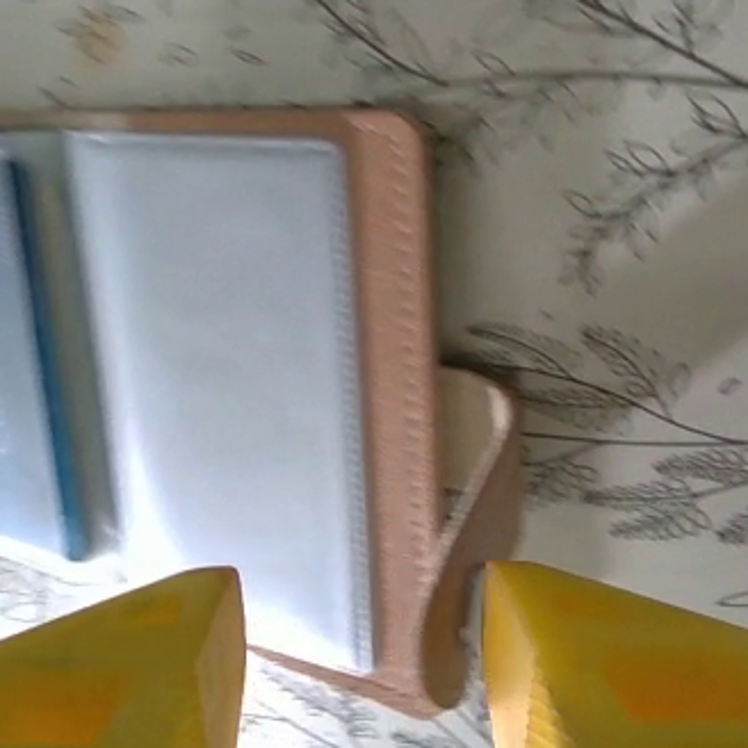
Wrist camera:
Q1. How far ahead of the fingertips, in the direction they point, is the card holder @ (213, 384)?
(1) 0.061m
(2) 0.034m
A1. 1

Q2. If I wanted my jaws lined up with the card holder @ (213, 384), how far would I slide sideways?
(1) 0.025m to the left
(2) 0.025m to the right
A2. 1

